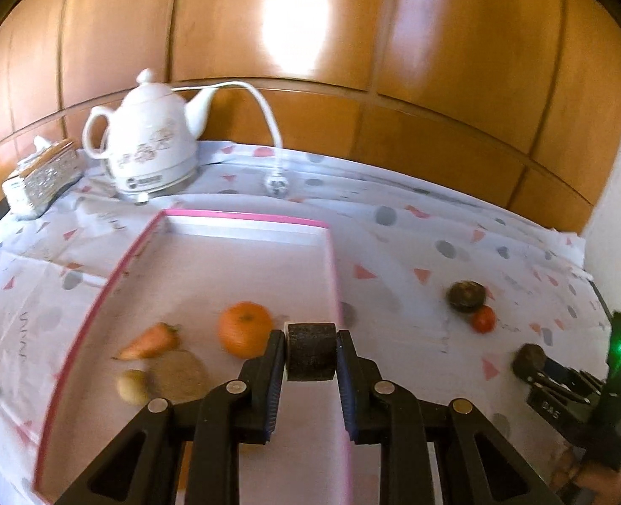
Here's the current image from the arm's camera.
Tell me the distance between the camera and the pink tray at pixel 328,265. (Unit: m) ~0.232 m
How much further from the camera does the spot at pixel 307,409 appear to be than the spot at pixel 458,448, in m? ~0.100 m
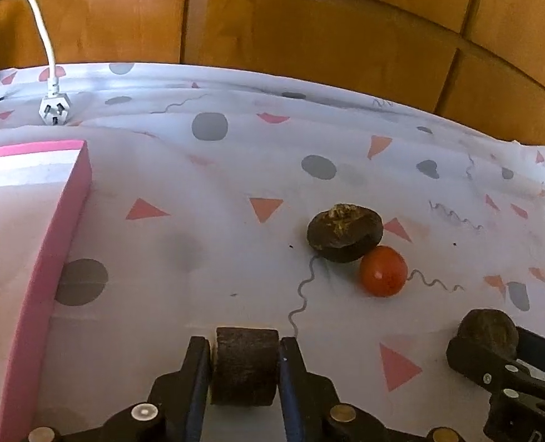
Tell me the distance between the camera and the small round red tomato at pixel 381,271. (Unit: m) ~0.182 m
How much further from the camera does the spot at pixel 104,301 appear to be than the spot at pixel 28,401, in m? ~0.056 m
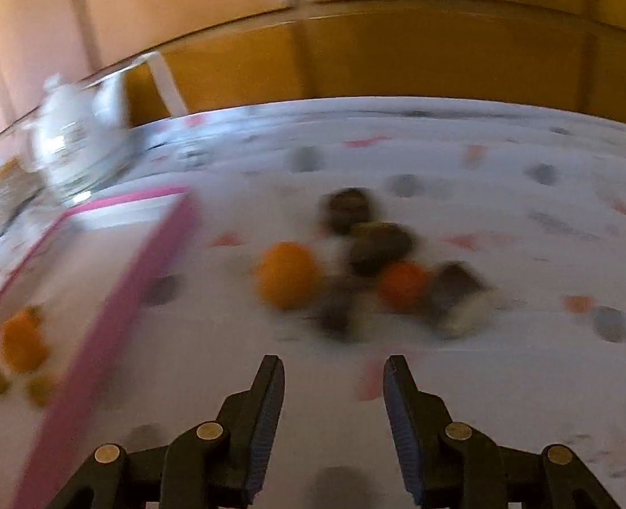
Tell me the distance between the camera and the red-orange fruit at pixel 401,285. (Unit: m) ~0.188 m
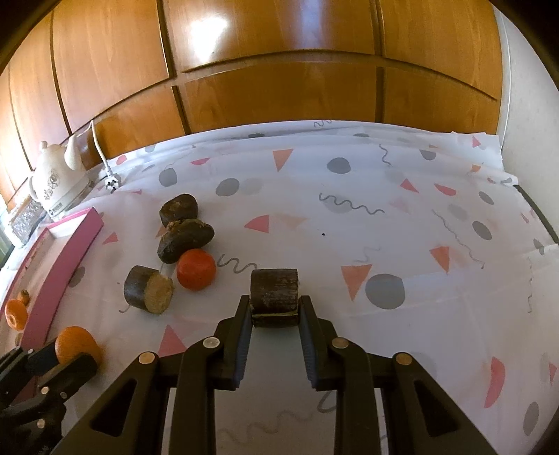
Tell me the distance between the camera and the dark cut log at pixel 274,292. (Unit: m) ~0.104 m
